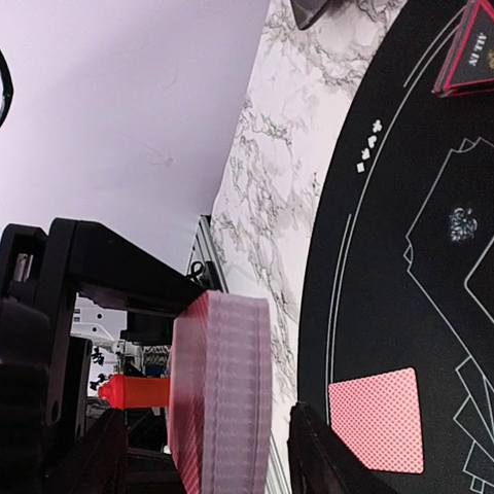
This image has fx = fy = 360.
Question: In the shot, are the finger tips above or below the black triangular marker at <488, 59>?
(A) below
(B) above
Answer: A

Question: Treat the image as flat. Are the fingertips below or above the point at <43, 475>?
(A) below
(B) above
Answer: B

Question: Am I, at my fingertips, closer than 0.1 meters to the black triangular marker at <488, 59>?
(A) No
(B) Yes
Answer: A

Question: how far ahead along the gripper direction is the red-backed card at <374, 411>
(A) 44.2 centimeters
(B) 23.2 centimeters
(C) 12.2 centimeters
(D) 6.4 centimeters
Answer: D

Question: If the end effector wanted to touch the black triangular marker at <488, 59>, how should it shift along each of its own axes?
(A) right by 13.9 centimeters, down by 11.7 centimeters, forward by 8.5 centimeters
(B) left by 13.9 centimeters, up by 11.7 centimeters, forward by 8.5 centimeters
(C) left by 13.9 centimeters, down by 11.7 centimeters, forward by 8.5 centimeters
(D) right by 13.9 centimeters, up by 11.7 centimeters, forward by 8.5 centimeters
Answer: D

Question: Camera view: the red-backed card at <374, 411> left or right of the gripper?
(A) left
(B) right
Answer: B

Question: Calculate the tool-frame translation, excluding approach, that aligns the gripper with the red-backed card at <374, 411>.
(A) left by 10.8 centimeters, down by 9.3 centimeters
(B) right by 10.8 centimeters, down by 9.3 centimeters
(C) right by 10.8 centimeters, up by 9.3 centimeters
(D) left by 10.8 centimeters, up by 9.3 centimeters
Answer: B

